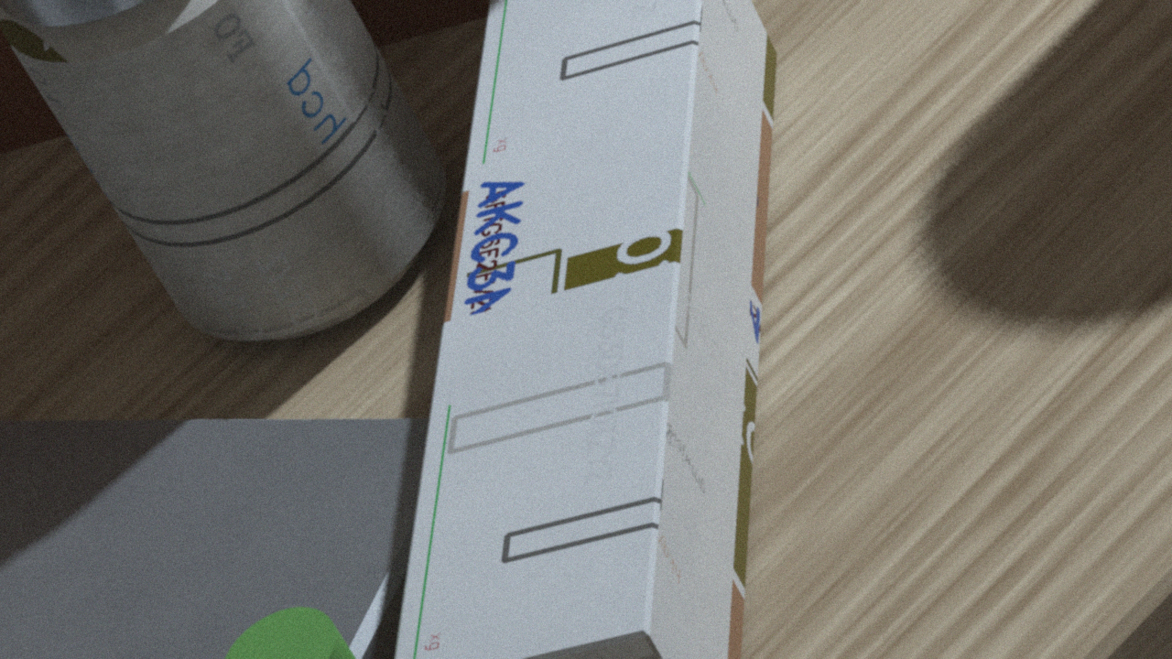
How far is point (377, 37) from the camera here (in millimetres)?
878

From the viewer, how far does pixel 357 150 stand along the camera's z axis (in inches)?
31.22

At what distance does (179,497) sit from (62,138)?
0.508ft

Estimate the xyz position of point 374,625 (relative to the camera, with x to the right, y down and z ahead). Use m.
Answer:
(-0.038, 0.053, 0.727)

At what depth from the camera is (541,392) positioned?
70.9 cm

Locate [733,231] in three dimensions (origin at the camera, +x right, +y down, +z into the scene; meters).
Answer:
(0.027, -0.018, 0.758)

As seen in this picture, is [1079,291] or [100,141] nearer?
[1079,291]

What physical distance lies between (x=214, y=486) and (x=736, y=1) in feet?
0.459

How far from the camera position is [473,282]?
0.740m

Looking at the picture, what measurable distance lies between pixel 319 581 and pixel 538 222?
0.251ft

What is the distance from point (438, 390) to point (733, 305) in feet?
0.199

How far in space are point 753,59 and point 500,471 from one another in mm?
137

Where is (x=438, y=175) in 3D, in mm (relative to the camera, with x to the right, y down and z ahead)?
(-30, -31, 819)

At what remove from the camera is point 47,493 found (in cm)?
79.1

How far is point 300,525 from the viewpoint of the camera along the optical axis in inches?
29.64

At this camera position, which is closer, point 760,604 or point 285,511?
point 760,604

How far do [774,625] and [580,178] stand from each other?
0.098 meters

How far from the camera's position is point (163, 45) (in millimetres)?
761

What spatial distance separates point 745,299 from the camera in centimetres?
75.4

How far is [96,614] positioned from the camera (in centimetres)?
75.8
